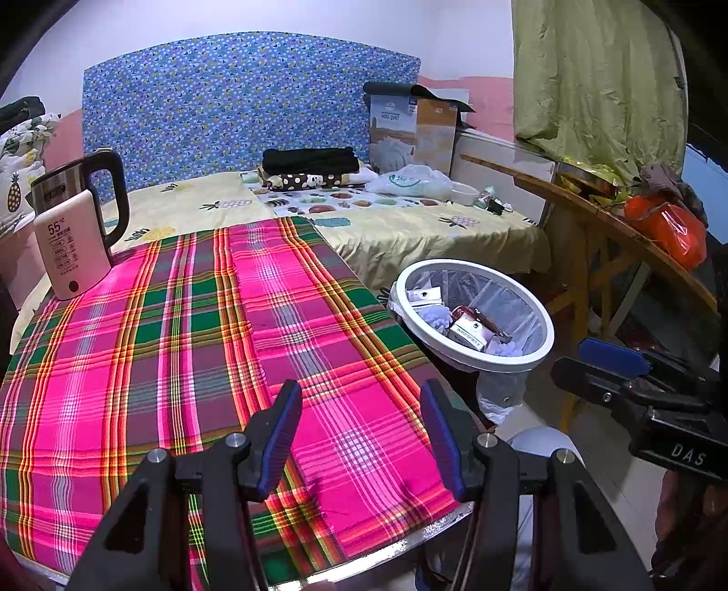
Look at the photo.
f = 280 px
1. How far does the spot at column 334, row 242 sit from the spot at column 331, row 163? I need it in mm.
That's roughly 644 mm.
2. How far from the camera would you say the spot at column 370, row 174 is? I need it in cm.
Around 116.5 cm.
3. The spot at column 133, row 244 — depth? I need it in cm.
I'd estimate 58.5 cm.
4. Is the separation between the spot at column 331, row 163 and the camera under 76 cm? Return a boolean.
false
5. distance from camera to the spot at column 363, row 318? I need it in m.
0.321 m.
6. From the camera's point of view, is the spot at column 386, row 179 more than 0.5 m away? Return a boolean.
true
